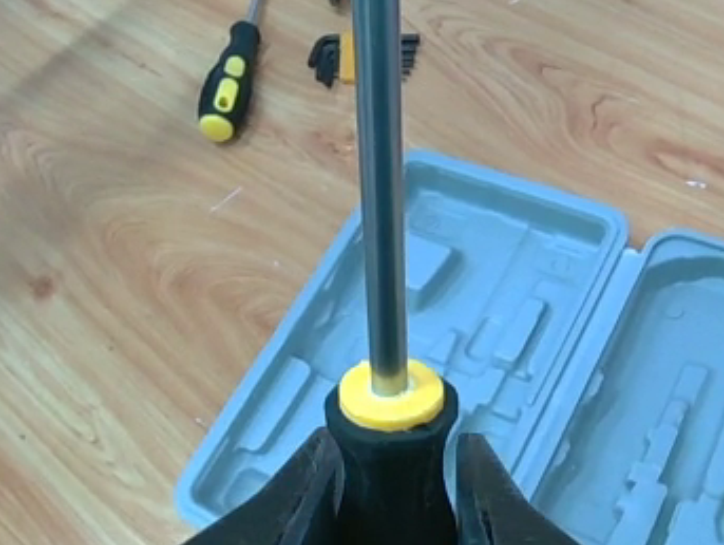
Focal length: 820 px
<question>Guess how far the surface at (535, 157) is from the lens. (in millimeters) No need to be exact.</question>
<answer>413 millimeters.</answer>
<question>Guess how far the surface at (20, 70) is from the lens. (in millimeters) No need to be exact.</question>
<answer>544 millimeters.</answer>
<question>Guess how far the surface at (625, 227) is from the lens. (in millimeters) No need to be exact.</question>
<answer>349 millimeters.</answer>
